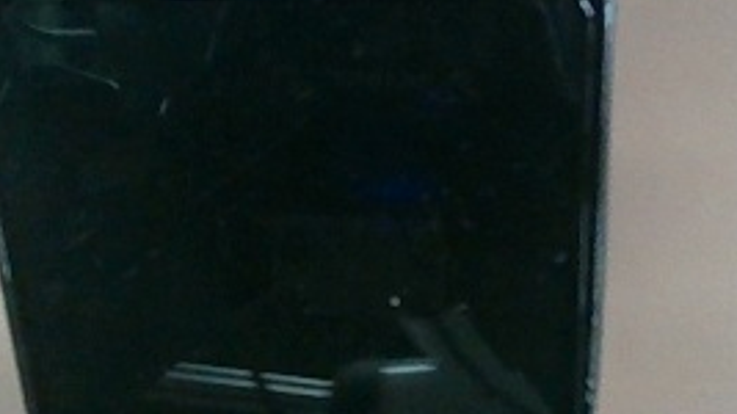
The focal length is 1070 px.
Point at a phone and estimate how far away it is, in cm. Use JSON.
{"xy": [296, 180], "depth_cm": 11.7}
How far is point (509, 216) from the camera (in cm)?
11.8
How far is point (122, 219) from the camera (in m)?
0.119
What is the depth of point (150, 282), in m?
0.121
